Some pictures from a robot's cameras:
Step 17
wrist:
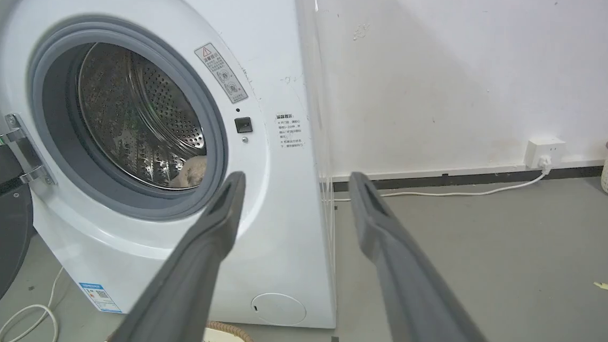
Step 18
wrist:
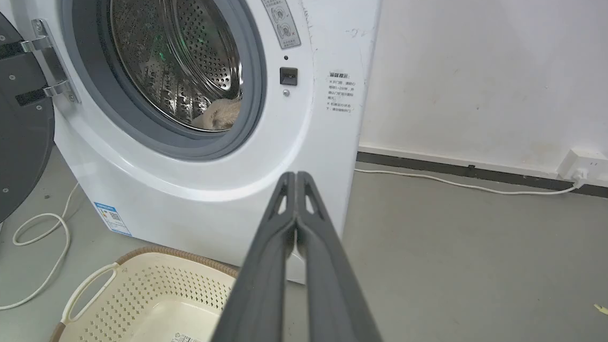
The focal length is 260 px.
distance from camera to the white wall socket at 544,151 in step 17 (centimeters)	83.8
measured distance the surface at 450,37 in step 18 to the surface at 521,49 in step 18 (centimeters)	18.0
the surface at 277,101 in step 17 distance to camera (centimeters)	32.0
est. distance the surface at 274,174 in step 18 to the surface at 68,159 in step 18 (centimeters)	47.9
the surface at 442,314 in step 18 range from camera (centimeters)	57.1
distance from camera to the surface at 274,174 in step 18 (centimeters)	41.1
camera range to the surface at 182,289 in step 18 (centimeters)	54.1
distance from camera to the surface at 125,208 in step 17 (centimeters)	46.9
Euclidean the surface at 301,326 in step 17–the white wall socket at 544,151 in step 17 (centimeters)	90.5
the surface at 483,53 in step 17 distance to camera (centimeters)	74.5
